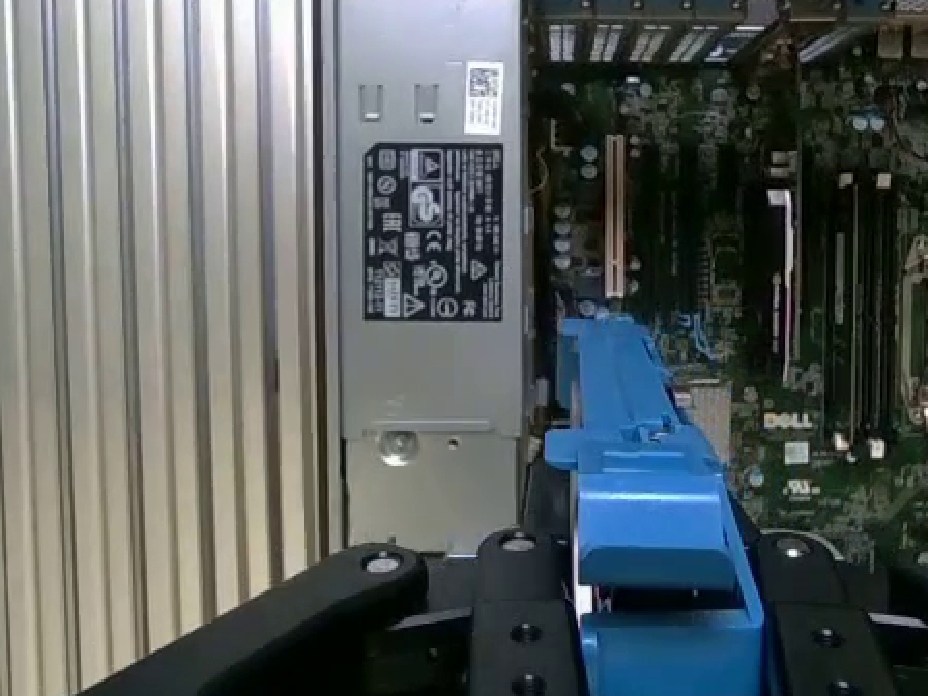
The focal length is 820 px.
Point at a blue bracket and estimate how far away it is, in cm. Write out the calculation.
Location: (655, 525)
Edges: (576, 528), (728, 499)
Span in the image = sqrt((728 - 576)**2 + (528 - 499)**2) = 155 px
Real span ~ 2.1 cm
Depth = focal length * real span / span in the image = 820 * 2.1 / 155 = 11.1 cm
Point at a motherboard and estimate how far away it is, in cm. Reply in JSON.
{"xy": [862, 235], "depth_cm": 44.5}
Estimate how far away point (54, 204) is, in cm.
47.4
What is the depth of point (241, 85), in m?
0.469
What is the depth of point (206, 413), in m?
0.478
